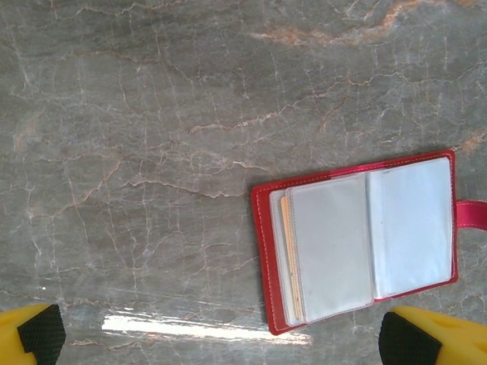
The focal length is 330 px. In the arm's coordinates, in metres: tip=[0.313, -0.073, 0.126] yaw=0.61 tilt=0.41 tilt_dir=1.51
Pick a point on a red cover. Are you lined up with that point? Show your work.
Red cover: at (473, 211)
Going straight down, the gripper lands at: (175, 232)
Error right in the image ≈ 0.222 m
Error up in the image ≈ 0.001 m
Image right, in the arm's axes = (cos(yaw), sin(yaw)) = (cos(0.61), sin(0.61)) = (0.820, 0.573)
Image up, in the arm's axes = (-sin(yaw), cos(yaw)) = (-0.573, 0.820)
Move = error right × image right + error up × image up = 0.222 × (0.820, 0.573) + 0.001 × (-0.573, 0.820) = (0.181, 0.128) m
New position = tip + move = (0.313, -0.073) + (0.181, 0.128) = (0.494, 0.055) m
Distance to move = √(0.181² + 0.128²) = 0.222 m
Lined up (within 0.02 m)? 0.222 ≥ 0.02, so no
